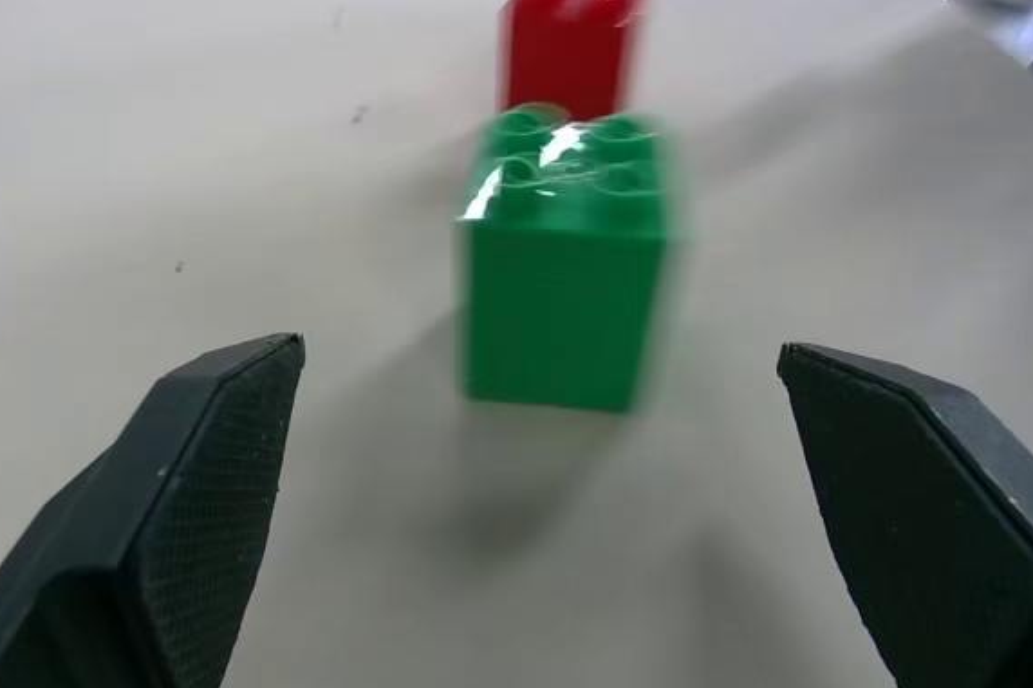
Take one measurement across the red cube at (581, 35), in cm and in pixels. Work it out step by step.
Real span ≈ 3.3 cm
Edges: (502, 24), (631, 43)
Apparent span = √((631 - 502)² + (43 - 24)²) = 130 px
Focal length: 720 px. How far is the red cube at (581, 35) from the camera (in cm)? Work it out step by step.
Distance from the camera = focal length · real span / apparent span = 720 · 3.3 / 130 = 18.3 cm
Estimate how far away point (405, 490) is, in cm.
11.2
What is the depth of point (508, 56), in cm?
18.5
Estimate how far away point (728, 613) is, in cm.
9.5
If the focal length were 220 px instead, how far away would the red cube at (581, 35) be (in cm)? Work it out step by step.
Distance from the camera = focal length · real span / apparent span = 220 · 3.3 / 130 = 5.6 cm
